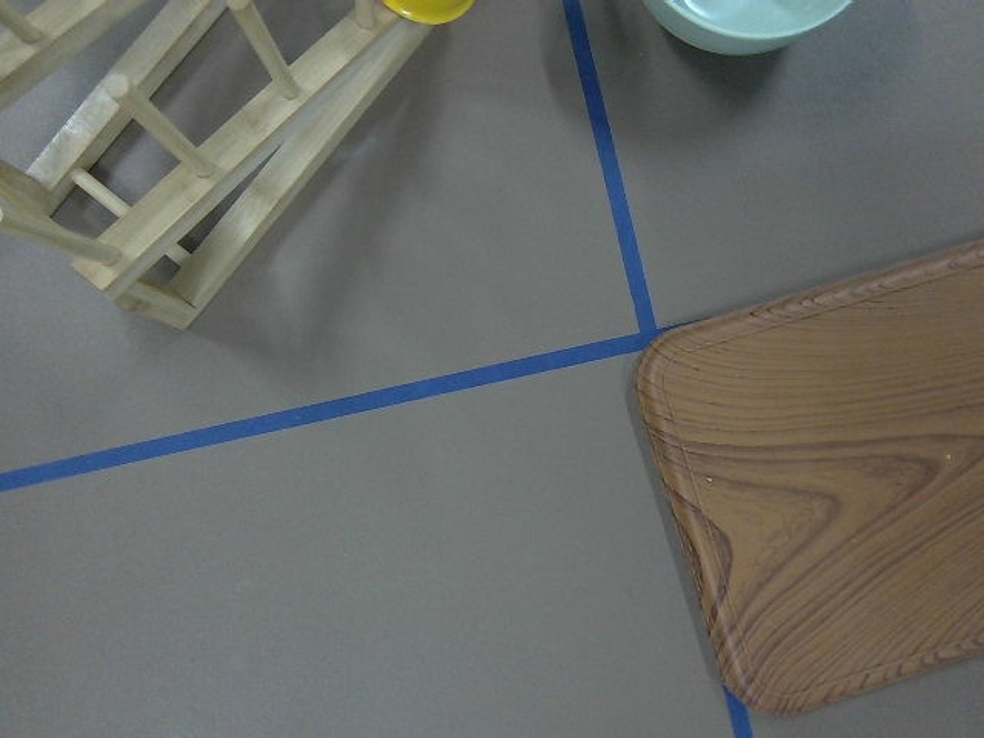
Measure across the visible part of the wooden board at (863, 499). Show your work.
Real size: about 21.3 cm
Opposite edges: (804, 296), (914, 674)
Size in the image = sqrt((914 - 804)^2 + (674 - 296)^2) = 394 px
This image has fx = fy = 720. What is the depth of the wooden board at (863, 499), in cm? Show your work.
Distance = focal length * real size / size in the image = 720 * 21.3 / 394 = 38.9 cm
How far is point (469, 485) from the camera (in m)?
0.401
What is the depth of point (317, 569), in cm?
39.7
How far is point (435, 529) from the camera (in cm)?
39.9
